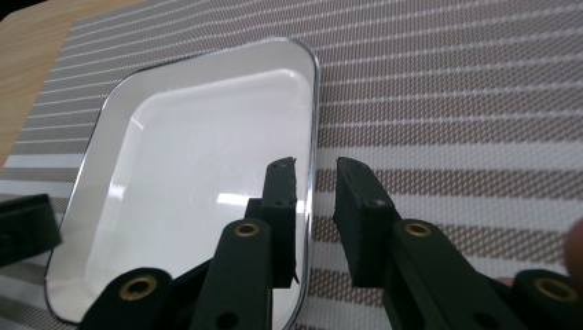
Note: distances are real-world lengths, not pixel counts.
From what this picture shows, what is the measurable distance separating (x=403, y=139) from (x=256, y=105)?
84 millimetres

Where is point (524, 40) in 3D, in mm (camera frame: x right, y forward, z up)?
(104, 132, 55)

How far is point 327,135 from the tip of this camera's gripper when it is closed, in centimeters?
4.5

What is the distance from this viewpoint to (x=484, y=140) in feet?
0.403

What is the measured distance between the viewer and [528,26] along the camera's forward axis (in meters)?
0.133

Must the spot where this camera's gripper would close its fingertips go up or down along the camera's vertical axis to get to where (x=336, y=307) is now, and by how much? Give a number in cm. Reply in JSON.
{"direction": "down", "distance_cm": 5.1}

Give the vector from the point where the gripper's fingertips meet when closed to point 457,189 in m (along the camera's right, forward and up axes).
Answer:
(0.058, 0.008, -0.003)

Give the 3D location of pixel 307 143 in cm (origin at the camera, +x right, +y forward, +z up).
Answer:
(0.8, 15.3, 1.1)

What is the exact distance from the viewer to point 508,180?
11.5cm

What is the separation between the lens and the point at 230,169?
0.542ft

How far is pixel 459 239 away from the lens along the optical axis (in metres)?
0.114

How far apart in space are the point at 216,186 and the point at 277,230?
9.9 cm

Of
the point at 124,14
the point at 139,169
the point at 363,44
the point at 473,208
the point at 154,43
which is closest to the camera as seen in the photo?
the point at 473,208

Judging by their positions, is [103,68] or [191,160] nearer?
[191,160]

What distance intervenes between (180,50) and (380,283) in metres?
0.215

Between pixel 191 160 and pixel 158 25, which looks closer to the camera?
pixel 191 160

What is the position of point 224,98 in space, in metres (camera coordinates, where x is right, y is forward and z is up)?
(-0.041, 0.187, 0.041)

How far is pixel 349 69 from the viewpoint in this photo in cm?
16.1

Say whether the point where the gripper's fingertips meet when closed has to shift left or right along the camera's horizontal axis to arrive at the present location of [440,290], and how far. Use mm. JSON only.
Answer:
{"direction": "right", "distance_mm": 16}

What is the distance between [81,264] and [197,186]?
0.084 m

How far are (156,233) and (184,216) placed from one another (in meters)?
0.021

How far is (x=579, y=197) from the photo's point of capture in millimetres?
105

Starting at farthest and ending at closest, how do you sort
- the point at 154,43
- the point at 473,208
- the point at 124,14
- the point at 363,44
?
the point at 124,14 → the point at 154,43 → the point at 363,44 → the point at 473,208

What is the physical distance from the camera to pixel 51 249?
151mm

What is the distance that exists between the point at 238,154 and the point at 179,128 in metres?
0.052

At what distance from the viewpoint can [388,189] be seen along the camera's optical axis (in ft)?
0.427

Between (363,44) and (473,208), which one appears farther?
(363,44)
